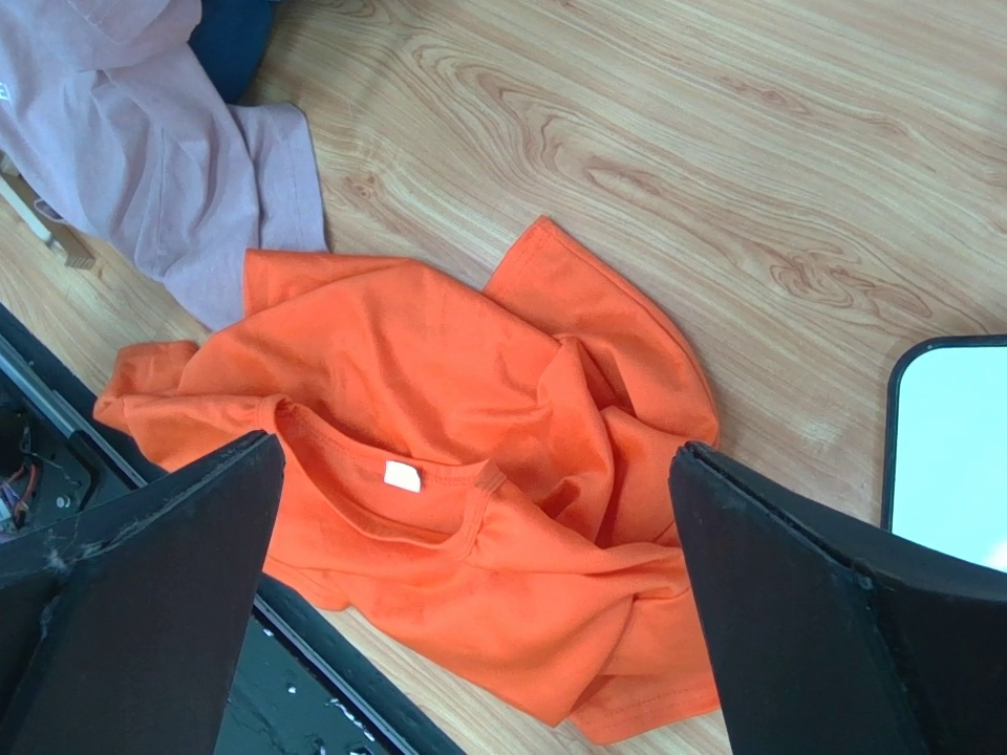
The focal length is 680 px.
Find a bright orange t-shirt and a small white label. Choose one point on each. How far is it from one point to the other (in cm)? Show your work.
Bright orange t-shirt: at (517, 386), depth: about 41.9 cm
Small white label: at (401, 475), depth: about 43.1 cm
Offset in the image plane: about 9.3 cm
Depth offset = 43.1 - 41.9 = 1.2 cm
Distance = sqrt(offset in the image plane^2 + depth offset^2) = sqrt(9.3^2 + 1.2^2) = 9.4 cm
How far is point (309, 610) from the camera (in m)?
0.499
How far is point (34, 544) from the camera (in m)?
0.089
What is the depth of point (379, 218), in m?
0.480
